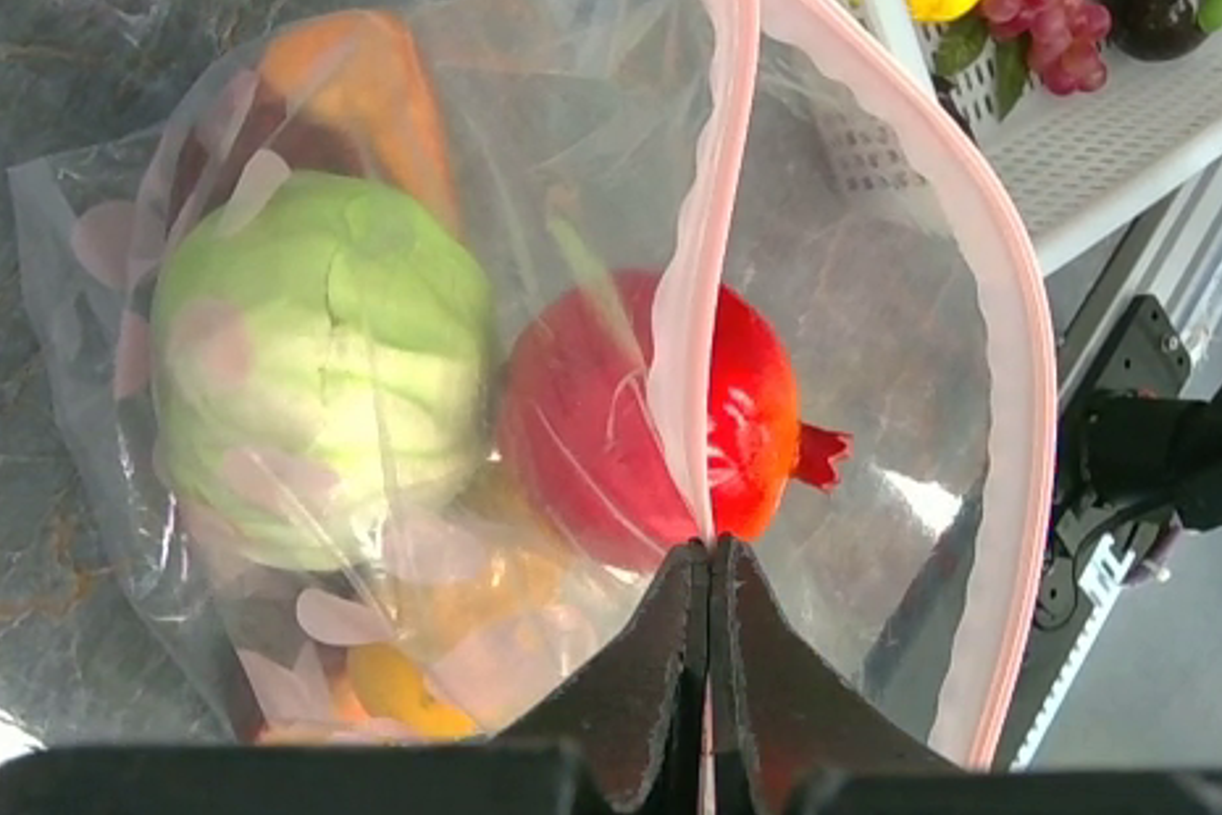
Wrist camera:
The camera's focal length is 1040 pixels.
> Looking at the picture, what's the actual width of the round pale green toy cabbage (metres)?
0.08 m.
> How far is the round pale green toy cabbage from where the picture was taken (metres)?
0.24 m.
